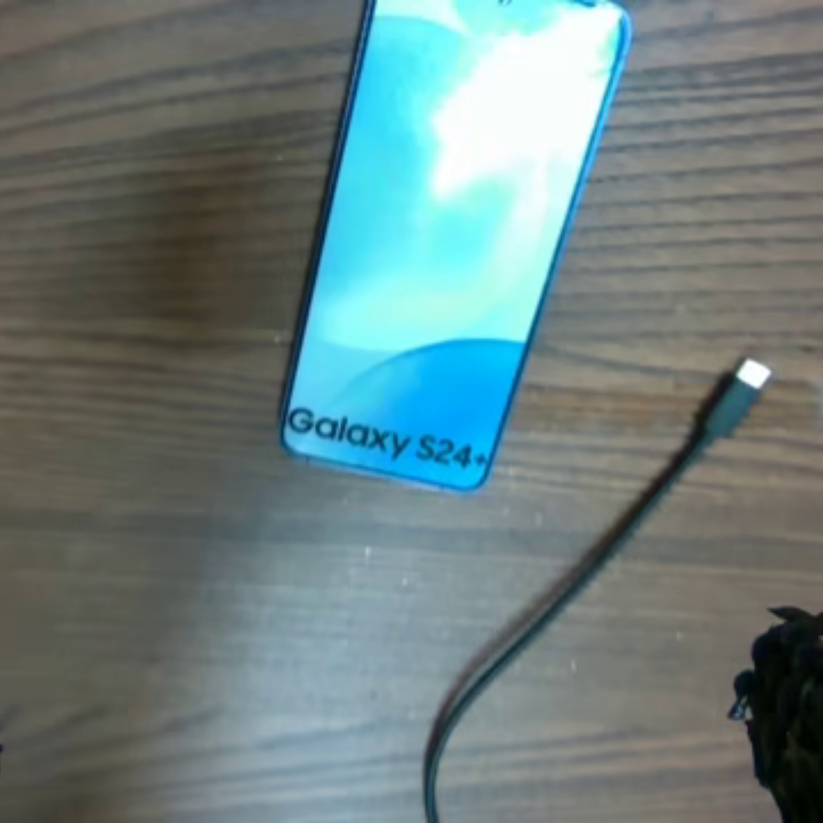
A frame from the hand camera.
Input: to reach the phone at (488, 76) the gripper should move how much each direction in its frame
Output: 4 centimeters right, then 7 centimeters up, then 17 centimeters forward.
